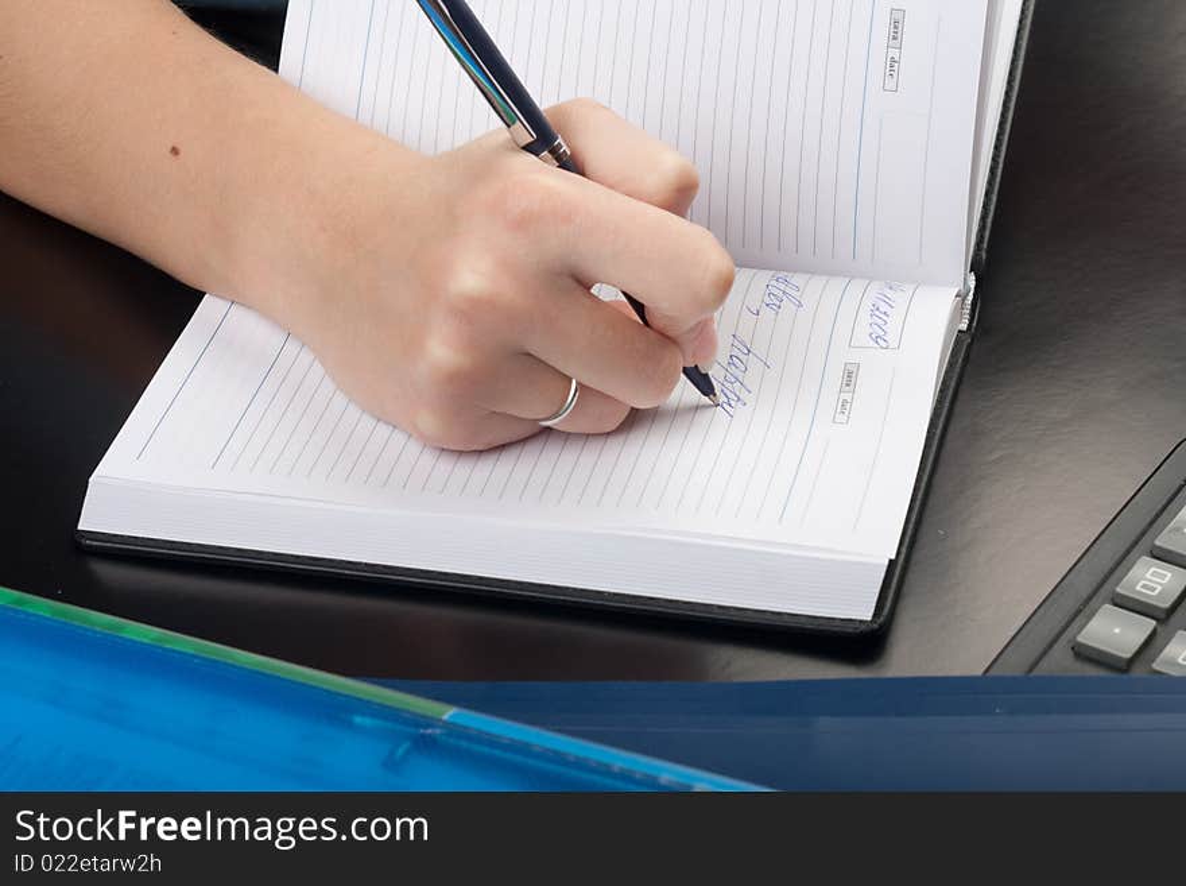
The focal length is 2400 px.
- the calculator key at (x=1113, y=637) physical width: 1.3 cm
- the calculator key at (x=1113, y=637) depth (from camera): 47.3 cm
